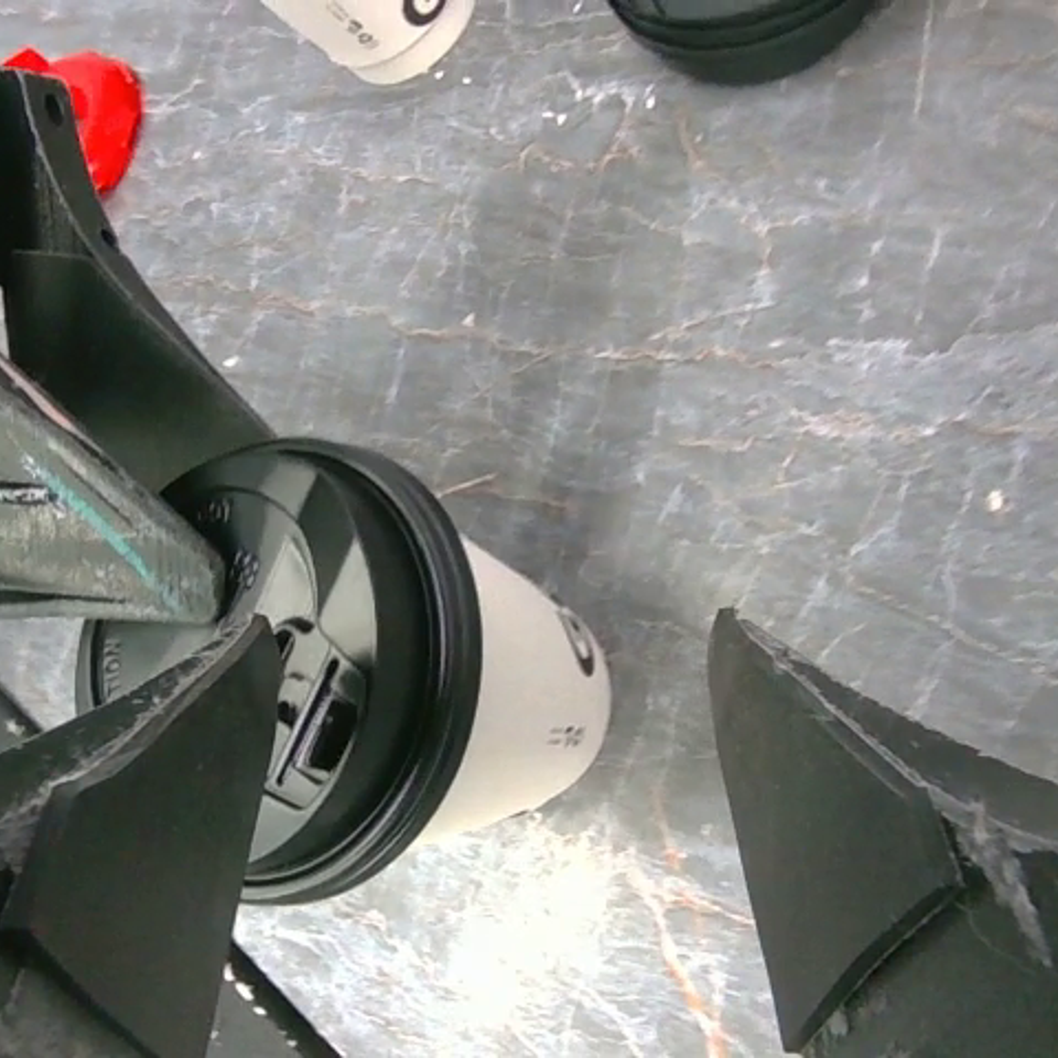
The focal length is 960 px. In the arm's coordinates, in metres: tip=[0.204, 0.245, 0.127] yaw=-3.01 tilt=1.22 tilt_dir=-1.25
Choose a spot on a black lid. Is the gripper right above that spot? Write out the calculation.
Black lid: pixel (737, 42)
Spot straight below the gripper: (709, 709)
Gap right in the image ≈ 0.028 m
Gap up in the image ≈ 0.179 m
Image right, in the arm's axes = (cos(yaw), sin(yaw)) = (cos(-3.01), sin(-3.01)) = (-0.991, -0.131)
Image up, in the arm's axes = (-sin(yaw), cos(yaw)) = (0.131, -0.991)
Move = gap right × image right + gap up × image up = 0.028 × (-0.991, -0.131) + 0.179 × (0.131, -0.991) = (-0.004, -0.181) m
Target = tip + move = (0.204, 0.245) + (-0.004, -0.181) = (0.200, 0.064) m
Length of the move = √((-0.004)² + (-0.181)²) = 0.181 m
Lined up (within 0.02 m)? 0.181 ≥ 0.02, so no
